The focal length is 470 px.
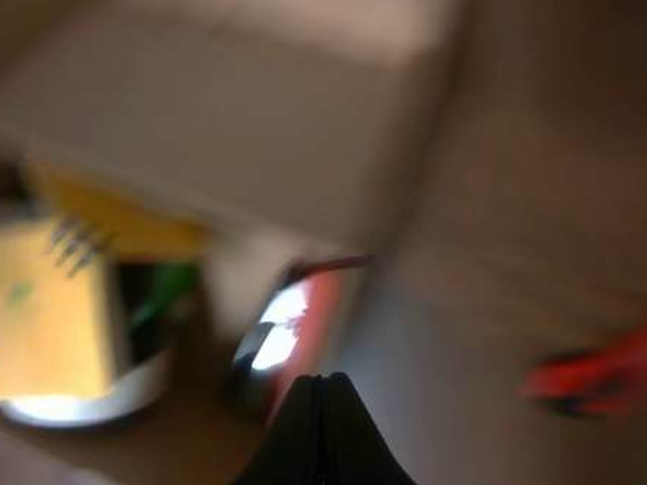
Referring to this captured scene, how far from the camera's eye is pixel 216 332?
1.020ft

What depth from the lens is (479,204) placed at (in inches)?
10.76

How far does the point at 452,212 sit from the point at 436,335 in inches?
3.00

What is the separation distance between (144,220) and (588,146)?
0.248m

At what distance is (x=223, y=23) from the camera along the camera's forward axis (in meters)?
0.260

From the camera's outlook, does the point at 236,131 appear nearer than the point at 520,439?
Yes

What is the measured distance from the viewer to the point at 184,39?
24.9 cm

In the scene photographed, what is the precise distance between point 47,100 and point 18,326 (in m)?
0.105

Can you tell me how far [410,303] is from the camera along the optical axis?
28.8 cm

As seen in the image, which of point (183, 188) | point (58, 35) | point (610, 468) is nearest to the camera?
point (183, 188)

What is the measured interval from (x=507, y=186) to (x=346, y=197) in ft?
0.382

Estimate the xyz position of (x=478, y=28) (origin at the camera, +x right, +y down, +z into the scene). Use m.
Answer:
(0.087, -0.120, 0.259)

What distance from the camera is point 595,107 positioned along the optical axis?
25.6 cm

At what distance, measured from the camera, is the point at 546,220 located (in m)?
0.269

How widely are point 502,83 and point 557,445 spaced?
22.0cm

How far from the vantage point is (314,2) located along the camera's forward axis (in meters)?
0.247

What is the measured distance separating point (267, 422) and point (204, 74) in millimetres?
208

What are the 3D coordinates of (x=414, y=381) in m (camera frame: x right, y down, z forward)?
(0.057, 0.087, 0.296)

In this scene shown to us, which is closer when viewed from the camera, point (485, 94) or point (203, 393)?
point (485, 94)

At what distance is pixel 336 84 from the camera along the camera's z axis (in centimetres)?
24.2

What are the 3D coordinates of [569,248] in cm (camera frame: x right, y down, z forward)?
(14.2, 0.3, 26.9)

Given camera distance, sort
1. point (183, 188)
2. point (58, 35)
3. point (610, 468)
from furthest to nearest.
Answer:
1. point (610, 468)
2. point (58, 35)
3. point (183, 188)

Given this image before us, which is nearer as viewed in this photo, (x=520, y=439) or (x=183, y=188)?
(x=183, y=188)
